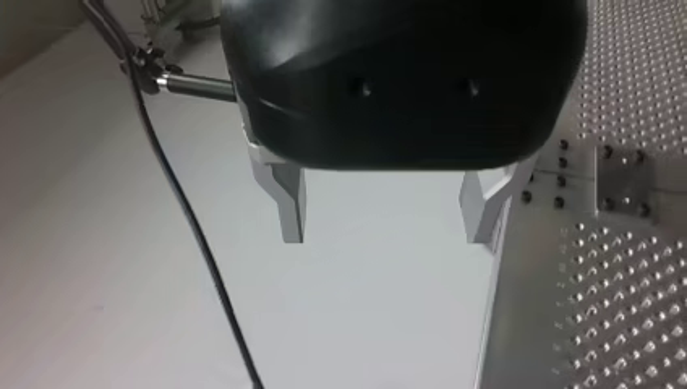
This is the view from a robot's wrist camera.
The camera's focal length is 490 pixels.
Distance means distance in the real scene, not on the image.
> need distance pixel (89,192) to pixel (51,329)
51 cm
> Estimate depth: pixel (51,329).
118 cm
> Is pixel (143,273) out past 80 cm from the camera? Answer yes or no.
yes
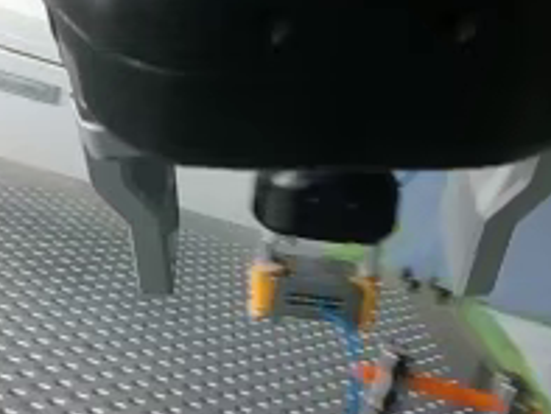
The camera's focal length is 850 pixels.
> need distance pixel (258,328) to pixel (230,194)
60 cm
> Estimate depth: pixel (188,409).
46 cm
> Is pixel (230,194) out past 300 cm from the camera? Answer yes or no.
no
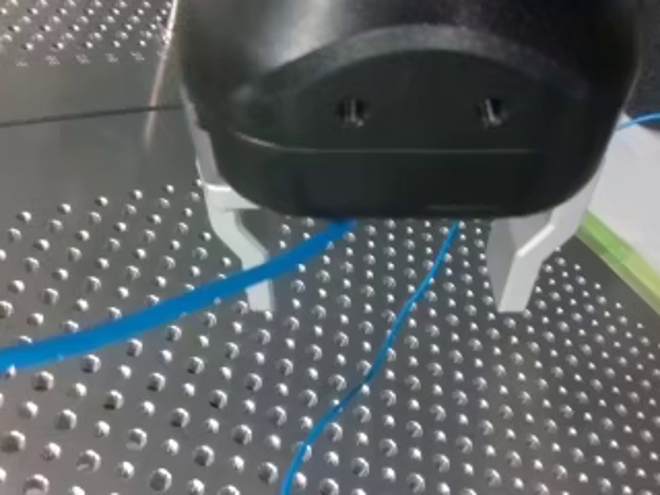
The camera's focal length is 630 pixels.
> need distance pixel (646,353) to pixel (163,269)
33 cm
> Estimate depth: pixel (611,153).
66 cm
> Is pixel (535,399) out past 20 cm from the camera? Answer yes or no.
yes
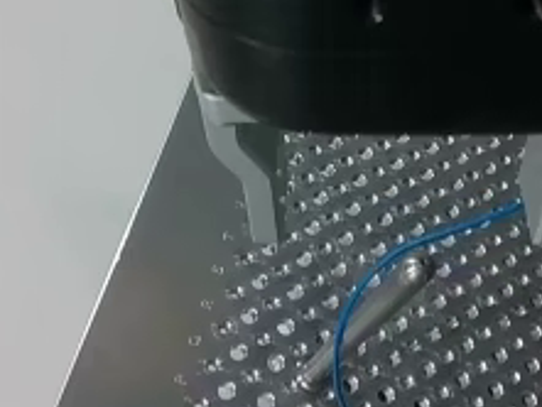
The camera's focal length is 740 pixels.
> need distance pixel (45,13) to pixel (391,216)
24 cm
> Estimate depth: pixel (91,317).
38 cm
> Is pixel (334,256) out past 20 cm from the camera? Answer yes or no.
yes
